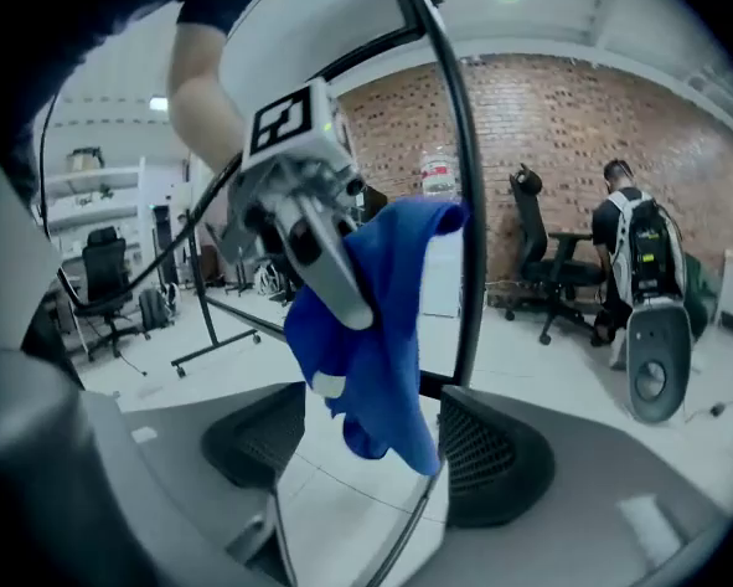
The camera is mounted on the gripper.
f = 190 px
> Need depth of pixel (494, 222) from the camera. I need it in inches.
51.3 in
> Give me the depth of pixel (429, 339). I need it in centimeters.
104.3 cm
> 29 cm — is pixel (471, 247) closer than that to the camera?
yes
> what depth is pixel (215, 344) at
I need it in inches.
35.3 in
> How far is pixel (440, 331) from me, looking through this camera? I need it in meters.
1.113 m
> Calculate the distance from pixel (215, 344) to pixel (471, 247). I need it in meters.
1.252 m
